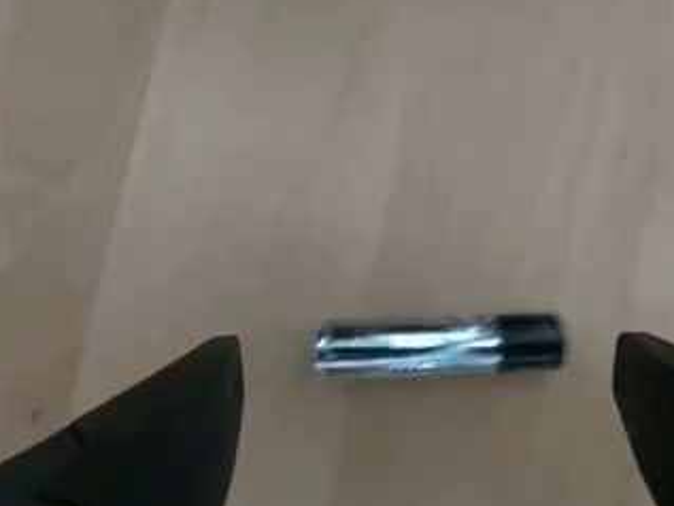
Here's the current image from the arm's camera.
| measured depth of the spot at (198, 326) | 12.0 centimeters |
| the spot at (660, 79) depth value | 12.8 centimeters |
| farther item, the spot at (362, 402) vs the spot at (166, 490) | The spot at (362, 402) |
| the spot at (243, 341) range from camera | 12.0 centimeters |
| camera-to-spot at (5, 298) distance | 11.8 centimeters |
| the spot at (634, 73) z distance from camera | 12.8 centimeters |
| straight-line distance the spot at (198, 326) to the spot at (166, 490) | 4.1 centimeters |
